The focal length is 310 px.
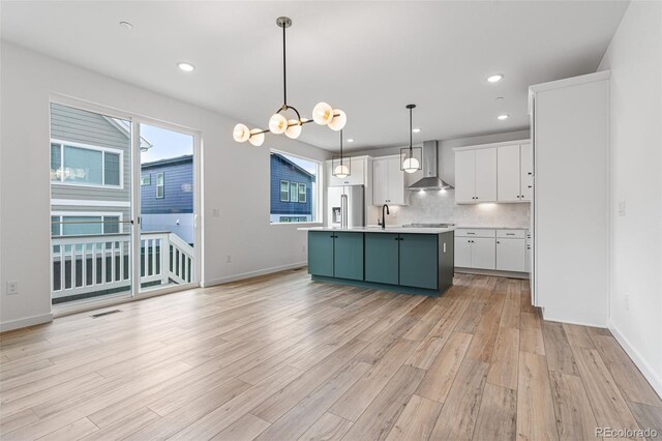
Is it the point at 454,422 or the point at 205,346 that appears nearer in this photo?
the point at 454,422

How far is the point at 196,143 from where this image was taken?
15.6ft

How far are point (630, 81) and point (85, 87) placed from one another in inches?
205

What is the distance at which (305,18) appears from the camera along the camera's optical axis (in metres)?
2.57

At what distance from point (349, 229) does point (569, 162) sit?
108 inches

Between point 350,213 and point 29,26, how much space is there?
5.41 metres

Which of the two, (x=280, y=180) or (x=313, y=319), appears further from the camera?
(x=280, y=180)

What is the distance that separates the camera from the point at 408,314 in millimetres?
3369

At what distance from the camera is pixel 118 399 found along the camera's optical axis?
1.81m

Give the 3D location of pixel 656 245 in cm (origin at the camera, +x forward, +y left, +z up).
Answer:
(194, -204, -16)

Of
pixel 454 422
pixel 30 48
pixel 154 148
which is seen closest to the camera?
pixel 454 422

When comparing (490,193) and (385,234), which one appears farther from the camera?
(490,193)

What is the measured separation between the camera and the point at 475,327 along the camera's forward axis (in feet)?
9.75

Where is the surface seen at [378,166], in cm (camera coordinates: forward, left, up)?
(714, -109, 126)

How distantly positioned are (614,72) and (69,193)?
5600mm

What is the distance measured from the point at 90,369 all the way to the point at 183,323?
961mm

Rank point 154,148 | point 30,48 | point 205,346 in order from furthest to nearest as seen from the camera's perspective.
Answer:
point 154,148 > point 30,48 > point 205,346

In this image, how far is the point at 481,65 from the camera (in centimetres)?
337

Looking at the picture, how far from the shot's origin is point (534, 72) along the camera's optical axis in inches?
139

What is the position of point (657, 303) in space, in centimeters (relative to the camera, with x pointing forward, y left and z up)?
(192, -202, -52)

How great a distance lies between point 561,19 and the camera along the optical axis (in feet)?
8.43

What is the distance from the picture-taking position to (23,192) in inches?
120

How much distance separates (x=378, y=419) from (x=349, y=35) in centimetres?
297
